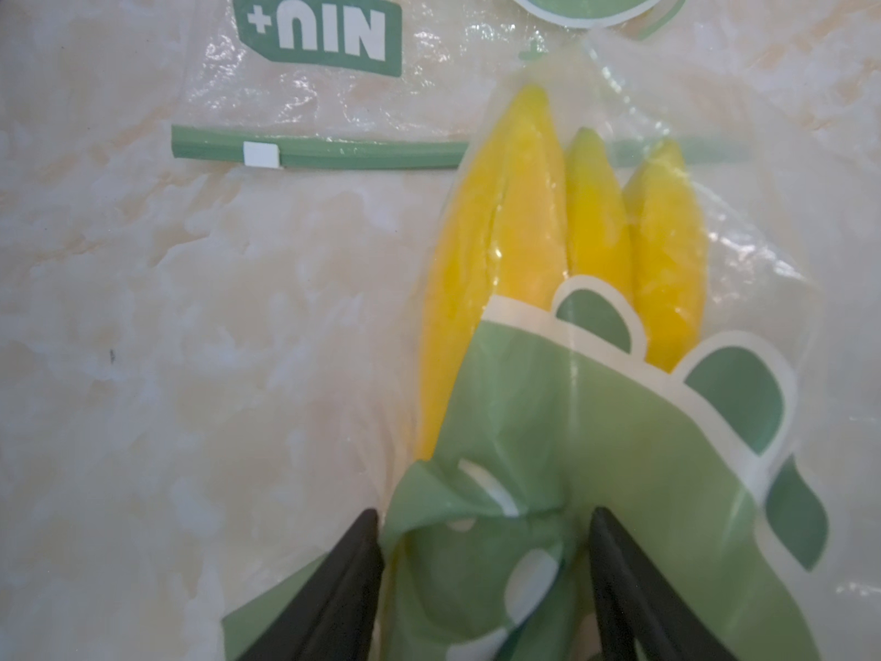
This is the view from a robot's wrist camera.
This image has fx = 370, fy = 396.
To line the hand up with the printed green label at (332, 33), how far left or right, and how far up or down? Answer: 0.064 m left; 0.118 m up.
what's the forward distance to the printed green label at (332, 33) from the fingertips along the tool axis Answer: 0.124 m.
